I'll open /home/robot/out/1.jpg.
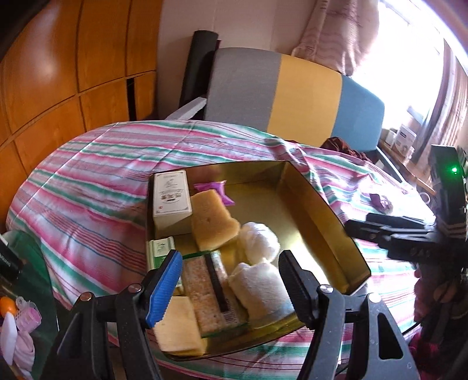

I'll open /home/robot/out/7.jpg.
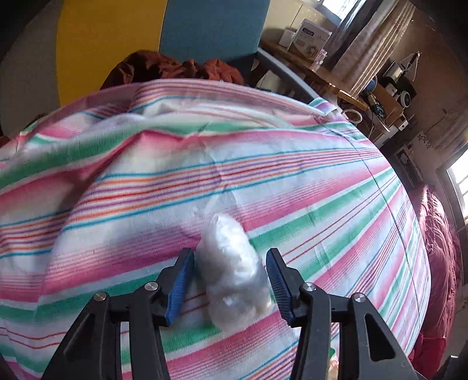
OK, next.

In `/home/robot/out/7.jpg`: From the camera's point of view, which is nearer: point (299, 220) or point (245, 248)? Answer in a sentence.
It's point (245, 248).
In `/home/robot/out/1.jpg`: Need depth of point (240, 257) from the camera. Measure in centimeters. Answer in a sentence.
The camera is 25.0 centimetres from point (240, 257).
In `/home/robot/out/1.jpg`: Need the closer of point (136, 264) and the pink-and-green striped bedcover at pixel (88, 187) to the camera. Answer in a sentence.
The nearer one is point (136, 264).
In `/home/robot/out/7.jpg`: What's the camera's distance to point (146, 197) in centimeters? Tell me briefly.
Around 13.0 centimetres.
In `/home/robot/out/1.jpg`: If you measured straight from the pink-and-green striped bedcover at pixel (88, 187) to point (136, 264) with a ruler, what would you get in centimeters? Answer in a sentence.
I get 24.1 centimetres.
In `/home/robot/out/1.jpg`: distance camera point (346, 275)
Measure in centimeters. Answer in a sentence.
It's about 23.0 centimetres away.
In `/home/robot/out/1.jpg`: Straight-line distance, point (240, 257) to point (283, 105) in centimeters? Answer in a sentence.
I'd say 91.4 centimetres.
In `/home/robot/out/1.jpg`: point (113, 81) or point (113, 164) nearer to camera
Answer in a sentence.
It looks like point (113, 164) is nearer.
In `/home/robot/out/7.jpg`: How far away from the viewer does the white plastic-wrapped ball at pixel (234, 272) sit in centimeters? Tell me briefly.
Depth: 9.4 centimetres.
